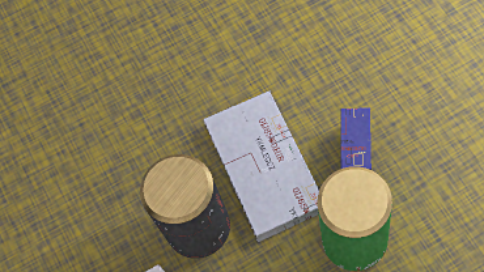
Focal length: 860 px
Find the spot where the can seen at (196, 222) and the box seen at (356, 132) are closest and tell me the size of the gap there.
12 centimeters
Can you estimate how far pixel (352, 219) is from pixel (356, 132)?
14 centimeters
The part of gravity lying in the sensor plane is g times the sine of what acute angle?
25 degrees
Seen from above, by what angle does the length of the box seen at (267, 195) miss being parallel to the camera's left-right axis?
67 degrees
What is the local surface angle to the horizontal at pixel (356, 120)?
0 degrees
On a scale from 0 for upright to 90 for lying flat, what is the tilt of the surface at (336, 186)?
89 degrees
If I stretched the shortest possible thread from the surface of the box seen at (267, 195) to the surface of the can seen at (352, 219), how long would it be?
1 centimeter
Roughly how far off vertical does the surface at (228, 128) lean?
90 degrees
